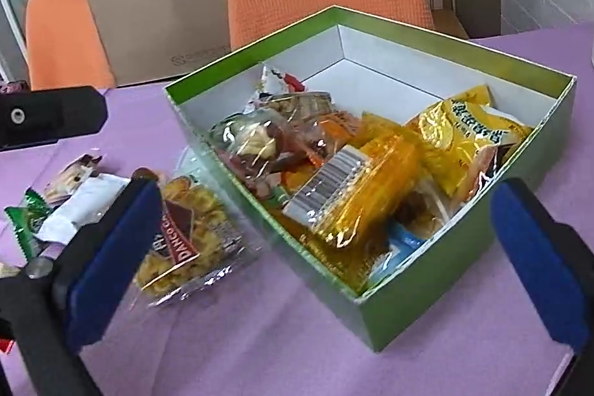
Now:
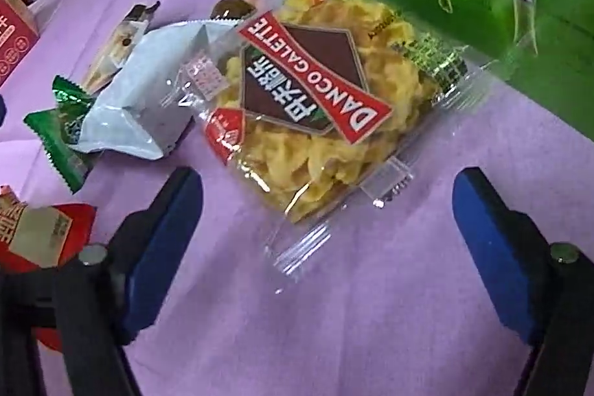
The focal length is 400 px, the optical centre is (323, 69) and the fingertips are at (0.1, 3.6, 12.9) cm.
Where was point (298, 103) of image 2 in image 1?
[159, 241]
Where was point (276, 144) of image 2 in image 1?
[145, 259]
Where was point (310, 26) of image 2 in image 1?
[176, 202]
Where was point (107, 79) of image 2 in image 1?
[60, 198]
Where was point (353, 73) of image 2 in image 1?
[187, 233]
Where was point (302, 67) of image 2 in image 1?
[166, 224]
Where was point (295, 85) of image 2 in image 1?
[159, 232]
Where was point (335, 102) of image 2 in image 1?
[175, 245]
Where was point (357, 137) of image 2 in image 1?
[178, 264]
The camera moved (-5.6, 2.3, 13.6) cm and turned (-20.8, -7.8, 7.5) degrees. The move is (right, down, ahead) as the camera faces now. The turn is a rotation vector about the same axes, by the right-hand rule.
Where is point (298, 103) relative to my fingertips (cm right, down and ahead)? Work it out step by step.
In image 1: (159, 241)
Lens distortion: too large to triangulate
Estimated depth ≈ 13.5 cm
Right of the camera = (x - centre x) × depth / focal length = (298 - 323) × 13.5 / 400 = -0.8 cm
Down from the camera = (y - centre y) × depth / focal length = (103 - 69) × 13.5 / 400 = 1.1 cm
Offset = (right, down, depth) - fingertips = (-0.8, 1.1, 13.5) - (0.1, 3.6, 12.9) = (-0.9, -2.5, 0.6) cm
Is that point where the fingertips would close? no
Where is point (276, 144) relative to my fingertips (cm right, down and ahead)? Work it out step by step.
In image 1: (145, 259)
Lens distortion: too large to triangulate
Estimated depth ≈ 12.8 cm
Right of the camera = (x - centre x) × depth / focal length = (276 - 323) × 12.8 / 400 = -1.5 cm
Down from the camera = (y - centre y) × depth / focal length = (144 - 69) × 12.8 / 400 = 2.4 cm
Offset = (right, down, depth) - fingertips = (-1.5, 2.4, 12.8) - (0.1, 3.6, 12.9) = (-1.6, -1.2, -0.1) cm
Is that point where the fingertips would close? maybe
